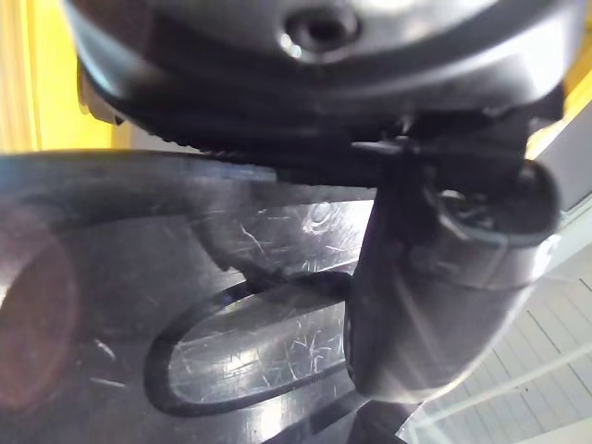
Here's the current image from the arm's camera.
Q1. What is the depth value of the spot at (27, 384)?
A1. From the viewpoint of this photo, the spot at (27, 384) is 70 millimeters away.

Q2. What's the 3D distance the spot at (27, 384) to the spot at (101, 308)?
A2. The distance of the spot at (27, 384) from the spot at (101, 308) is about 27 millimeters.

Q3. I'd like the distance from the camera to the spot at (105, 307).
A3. The spot at (105, 307) is at a depth of 72 millimeters.

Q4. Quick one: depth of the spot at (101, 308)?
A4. Looking through the camera, the spot at (101, 308) is about 71 millimeters away.

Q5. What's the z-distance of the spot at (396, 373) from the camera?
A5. From the lens, the spot at (396, 373) is about 78 millimeters away.

